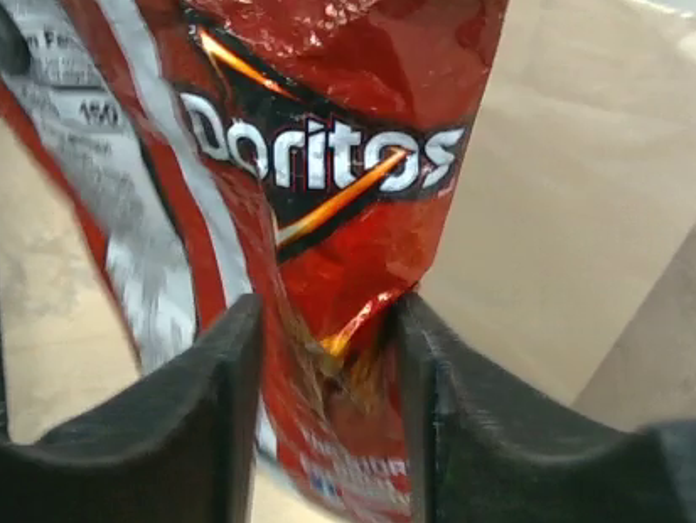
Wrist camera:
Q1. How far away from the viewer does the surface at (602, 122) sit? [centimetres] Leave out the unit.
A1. 28.7

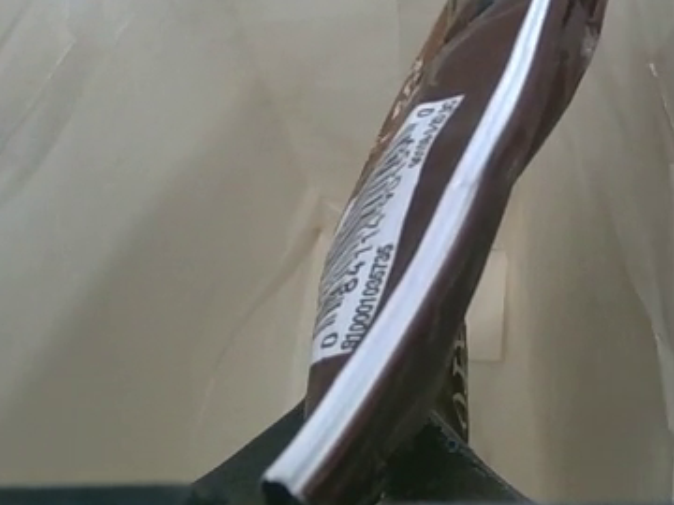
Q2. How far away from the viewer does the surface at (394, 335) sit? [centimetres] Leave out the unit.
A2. 6.8

